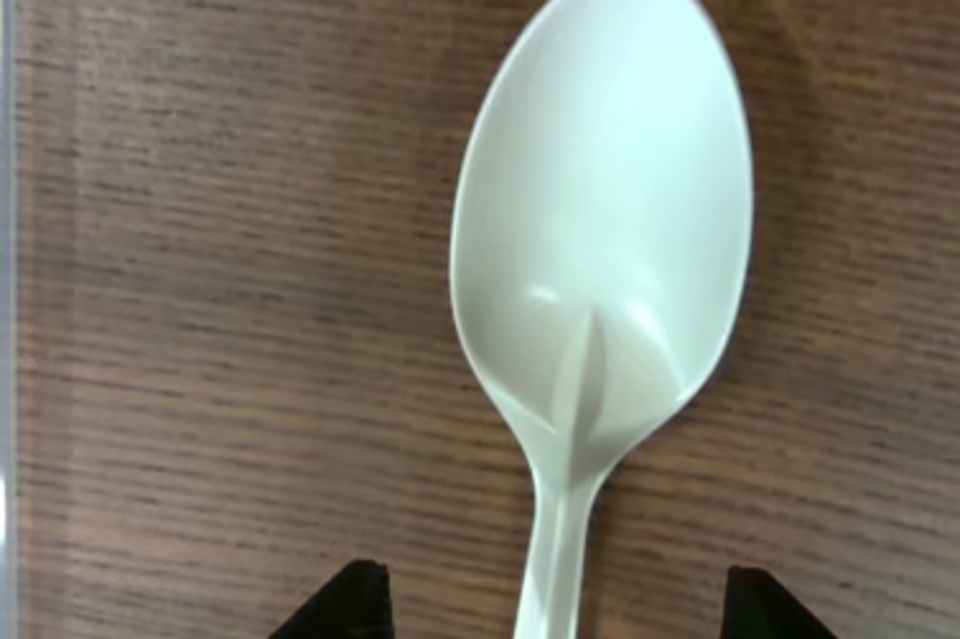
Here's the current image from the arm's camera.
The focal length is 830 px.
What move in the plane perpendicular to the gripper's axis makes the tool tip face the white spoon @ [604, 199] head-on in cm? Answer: 0.6 centimetres right, then 4.0 centimetres up
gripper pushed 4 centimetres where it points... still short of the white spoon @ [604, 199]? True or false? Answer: False
